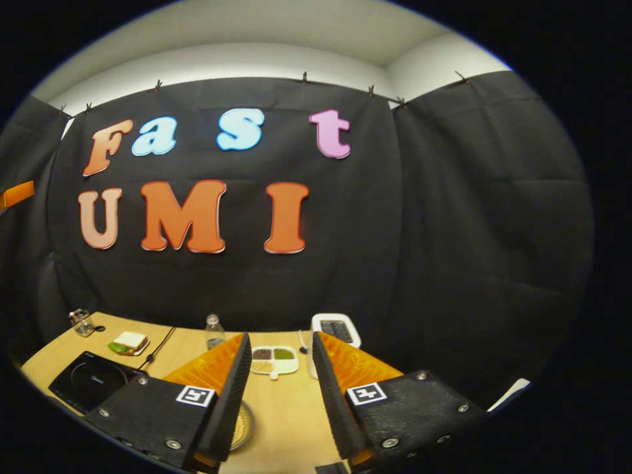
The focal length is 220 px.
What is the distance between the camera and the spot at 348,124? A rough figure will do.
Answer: 78 cm
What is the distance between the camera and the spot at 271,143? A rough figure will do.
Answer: 70 cm
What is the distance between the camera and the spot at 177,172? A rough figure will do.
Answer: 61 cm
